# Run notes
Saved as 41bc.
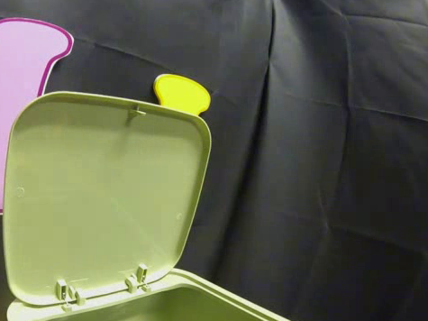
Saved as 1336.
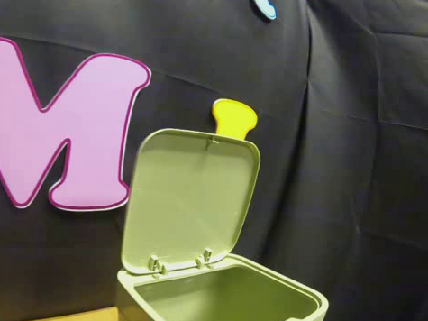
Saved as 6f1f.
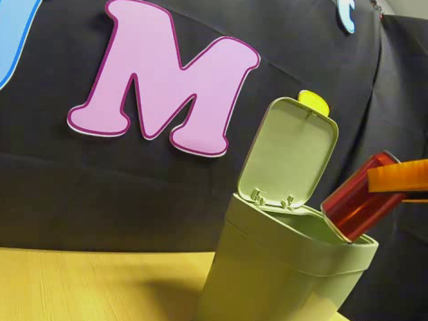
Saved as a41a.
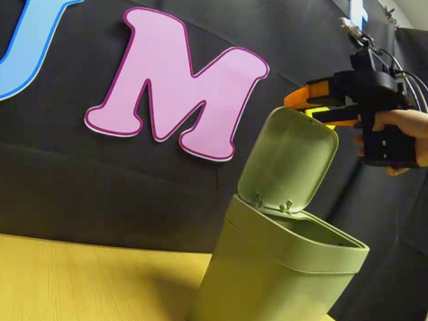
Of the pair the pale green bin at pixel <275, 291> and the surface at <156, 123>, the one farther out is the surface at <156, 123>.
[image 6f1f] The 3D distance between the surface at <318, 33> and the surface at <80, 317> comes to 96 centimeters.
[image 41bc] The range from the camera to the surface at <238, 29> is 68 centimeters.
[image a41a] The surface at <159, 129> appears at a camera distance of 57 centimeters.
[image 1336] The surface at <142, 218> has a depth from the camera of 31 centimeters.
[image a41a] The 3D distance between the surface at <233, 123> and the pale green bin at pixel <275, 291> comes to 43 centimeters.
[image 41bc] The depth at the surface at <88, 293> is 21 centimeters.
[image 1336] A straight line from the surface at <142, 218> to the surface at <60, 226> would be 21 centimeters long.
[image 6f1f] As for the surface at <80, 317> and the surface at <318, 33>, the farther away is the surface at <318, 33>.
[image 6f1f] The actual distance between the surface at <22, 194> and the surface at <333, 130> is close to 59 centimeters.
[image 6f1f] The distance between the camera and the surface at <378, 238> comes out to 91 centimeters.
